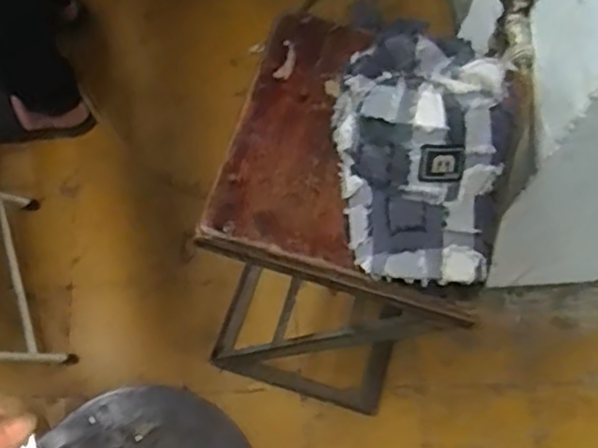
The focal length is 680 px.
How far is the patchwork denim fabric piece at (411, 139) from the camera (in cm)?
66.1
